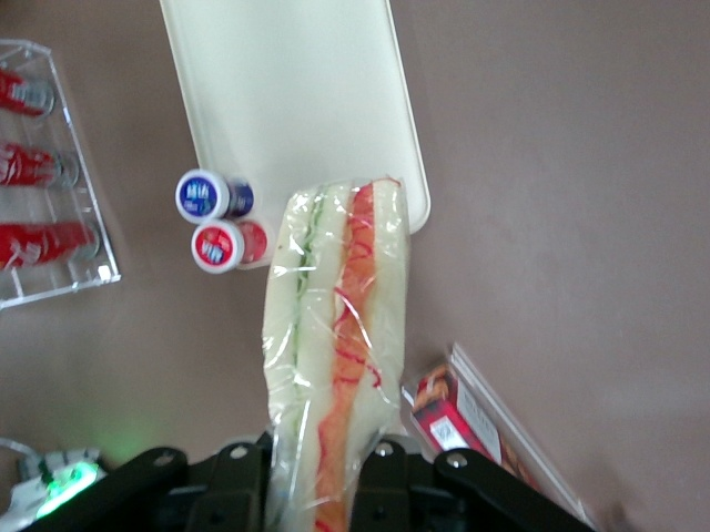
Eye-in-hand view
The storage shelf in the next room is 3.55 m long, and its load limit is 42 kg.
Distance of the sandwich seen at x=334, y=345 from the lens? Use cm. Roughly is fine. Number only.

13

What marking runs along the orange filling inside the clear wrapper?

A thin, wavy red line runs along the filling.

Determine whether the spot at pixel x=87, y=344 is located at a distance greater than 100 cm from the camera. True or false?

false

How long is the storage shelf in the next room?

The storage shelf in the next room is 3.55 m long.

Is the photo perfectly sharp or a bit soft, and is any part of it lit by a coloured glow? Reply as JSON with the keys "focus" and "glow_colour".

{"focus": "a bit soft", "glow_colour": "green"}

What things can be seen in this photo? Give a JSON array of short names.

["white tray", "wrapped hot dog or sandwich", "small tub with a blue label", "small tub with a red label", "red cans", "clear rack", "red box in a clear holder", "black gripper", "device with a green light"]

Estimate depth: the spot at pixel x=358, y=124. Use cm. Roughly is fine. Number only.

49

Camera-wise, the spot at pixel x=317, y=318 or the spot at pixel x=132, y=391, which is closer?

spot at pixel x=317, y=318

